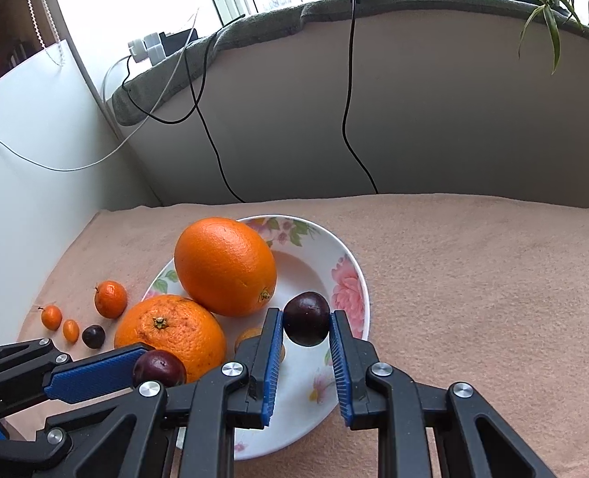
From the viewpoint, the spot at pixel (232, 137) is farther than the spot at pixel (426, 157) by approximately 7.2 centimeters.
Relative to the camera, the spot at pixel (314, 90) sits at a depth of 30.8 centimeters.
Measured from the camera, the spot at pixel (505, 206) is 18.9 centimeters away.
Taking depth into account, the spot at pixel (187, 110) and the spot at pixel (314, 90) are 21.3 centimeters apart.
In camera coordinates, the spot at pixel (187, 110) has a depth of 38.1 centimeters.
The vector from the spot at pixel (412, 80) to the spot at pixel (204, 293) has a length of 31.1 centimeters.
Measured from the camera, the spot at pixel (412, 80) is 25.8 centimeters away.
